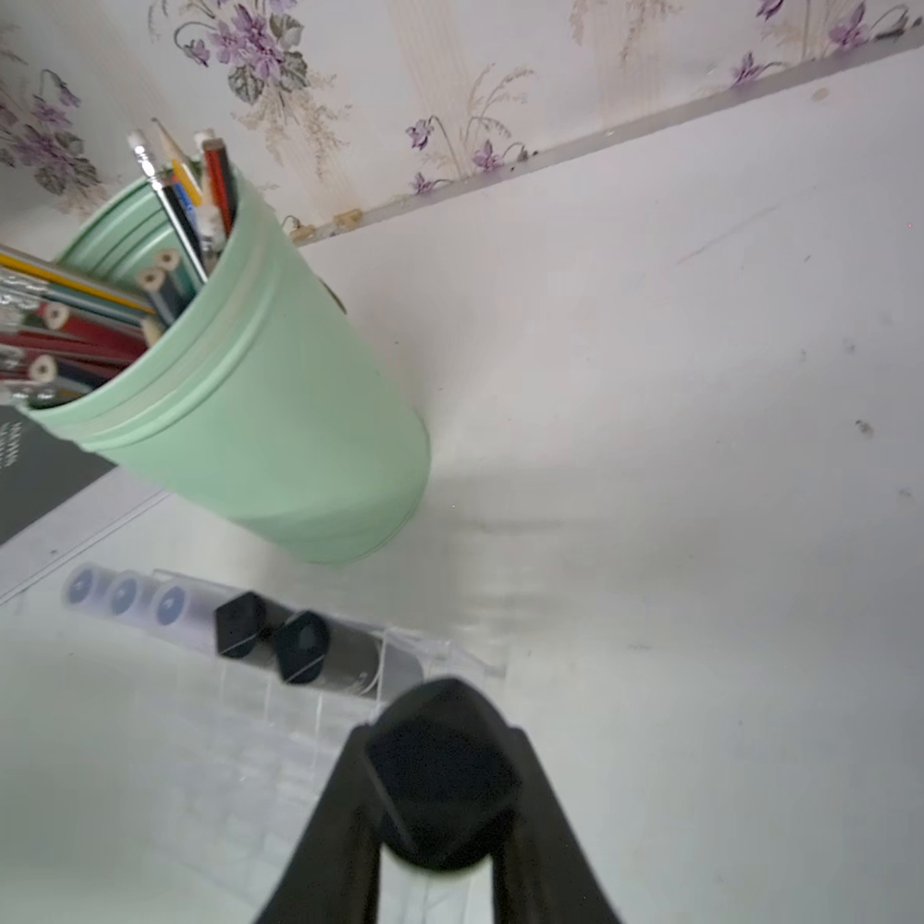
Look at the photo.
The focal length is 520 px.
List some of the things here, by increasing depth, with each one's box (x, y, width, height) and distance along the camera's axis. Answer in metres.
1. pencil: [137, 267, 50, 59]; 0.137 m
2. pencil: [28, 354, 79, 39]; 0.139 m
3. pencil: [153, 249, 47, 59]; 0.141 m
4. pencil: [202, 138, 33, 98]; 0.151 m
5. mint green bucket: [25, 179, 405, 384]; 0.181 m
6. pencil: [128, 132, 79, 153]; 0.201 m

